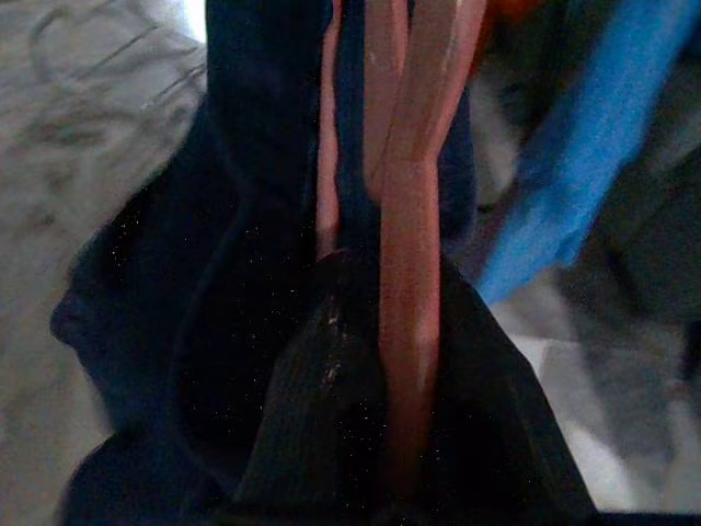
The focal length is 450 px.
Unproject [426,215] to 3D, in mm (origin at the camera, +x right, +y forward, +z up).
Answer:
(11, 65, 6)

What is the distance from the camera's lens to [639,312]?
2.926ft

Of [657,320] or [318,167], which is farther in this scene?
[657,320]

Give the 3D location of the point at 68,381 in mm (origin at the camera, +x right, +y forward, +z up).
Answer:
(-513, 799, -227)

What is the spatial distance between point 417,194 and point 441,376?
0.086ft

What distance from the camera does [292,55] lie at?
0.127 m

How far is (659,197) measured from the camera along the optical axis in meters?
0.808

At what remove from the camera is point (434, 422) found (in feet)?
0.199

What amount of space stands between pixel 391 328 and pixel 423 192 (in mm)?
20

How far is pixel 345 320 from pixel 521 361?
0.025 meters

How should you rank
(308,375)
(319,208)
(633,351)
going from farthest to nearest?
(633,351) > (319,208) > (308,375)

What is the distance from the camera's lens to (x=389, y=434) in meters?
0.061

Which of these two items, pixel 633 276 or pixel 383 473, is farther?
pixel 633 276

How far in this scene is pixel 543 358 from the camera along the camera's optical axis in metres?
0.830

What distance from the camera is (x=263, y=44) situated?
0.128 meters

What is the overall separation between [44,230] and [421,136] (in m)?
1.145

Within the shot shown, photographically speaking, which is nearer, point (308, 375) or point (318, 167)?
point (308, 375)

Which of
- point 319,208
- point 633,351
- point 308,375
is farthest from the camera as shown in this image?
point 633,351

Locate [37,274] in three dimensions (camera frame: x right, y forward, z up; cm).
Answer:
(-64.4, 90.5, -3.6)

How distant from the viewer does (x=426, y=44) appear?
62mm

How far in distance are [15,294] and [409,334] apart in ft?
3.491

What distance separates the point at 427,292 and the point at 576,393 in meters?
0.868

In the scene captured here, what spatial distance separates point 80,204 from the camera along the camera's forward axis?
1.031m
